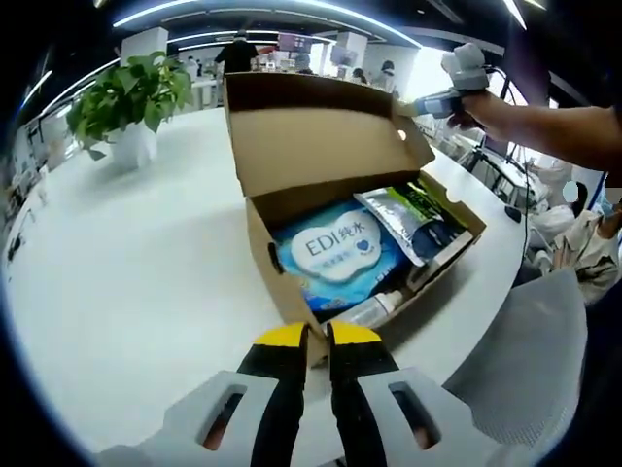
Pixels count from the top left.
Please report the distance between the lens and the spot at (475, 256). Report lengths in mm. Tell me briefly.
319 mm.

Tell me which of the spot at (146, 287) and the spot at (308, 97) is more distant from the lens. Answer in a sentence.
The more distant is the spot at (308, 97).

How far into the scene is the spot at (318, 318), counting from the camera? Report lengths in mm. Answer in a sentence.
It's about 182 mm away.

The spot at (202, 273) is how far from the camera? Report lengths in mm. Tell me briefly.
Close to 218 mm.

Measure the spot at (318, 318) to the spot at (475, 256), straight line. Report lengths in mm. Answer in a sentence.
It comes to 344 mm.

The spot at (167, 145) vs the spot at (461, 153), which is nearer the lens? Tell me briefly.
The spot at (167, 145), I think.

